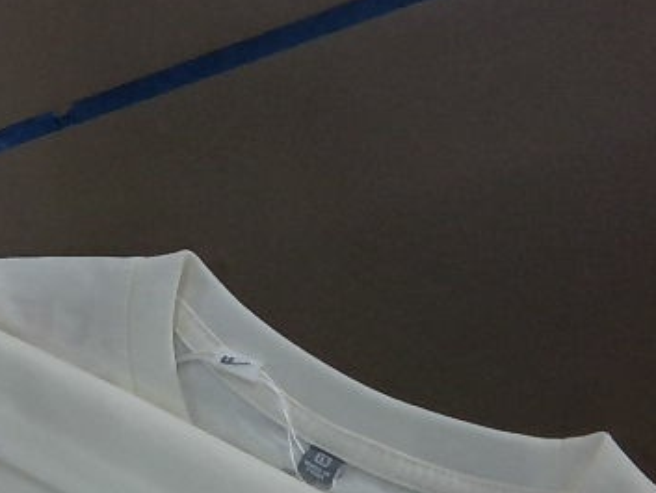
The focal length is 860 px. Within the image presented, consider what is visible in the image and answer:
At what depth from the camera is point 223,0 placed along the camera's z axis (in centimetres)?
35.8

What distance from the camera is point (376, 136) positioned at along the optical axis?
33.5 cm

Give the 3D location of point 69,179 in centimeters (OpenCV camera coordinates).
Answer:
(-11.0, -2.9, 36.0)

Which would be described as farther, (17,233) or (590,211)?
(17,233)

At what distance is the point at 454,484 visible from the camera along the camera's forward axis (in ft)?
1.010

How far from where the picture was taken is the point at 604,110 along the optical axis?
0.319 meters

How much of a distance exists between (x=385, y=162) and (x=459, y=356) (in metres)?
0.078

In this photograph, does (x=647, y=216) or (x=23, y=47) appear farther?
(x=23, y=47)

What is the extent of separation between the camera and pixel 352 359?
1.060ft

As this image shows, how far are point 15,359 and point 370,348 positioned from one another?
0.491 ft

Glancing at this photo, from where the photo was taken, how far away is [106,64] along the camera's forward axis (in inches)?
14.38

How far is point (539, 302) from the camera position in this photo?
31.3cm

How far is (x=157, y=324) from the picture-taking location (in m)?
0.339

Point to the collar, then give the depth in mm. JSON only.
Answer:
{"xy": [322, 464], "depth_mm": 319}

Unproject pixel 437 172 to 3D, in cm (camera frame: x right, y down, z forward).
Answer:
(4.0, -2.7, 32.8)

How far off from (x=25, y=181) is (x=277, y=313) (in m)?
0.129

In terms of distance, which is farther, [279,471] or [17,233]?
[17,233]
